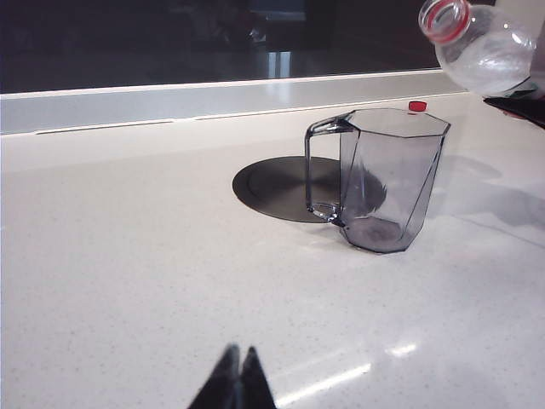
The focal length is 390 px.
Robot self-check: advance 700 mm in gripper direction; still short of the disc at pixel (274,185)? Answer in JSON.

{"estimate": false}

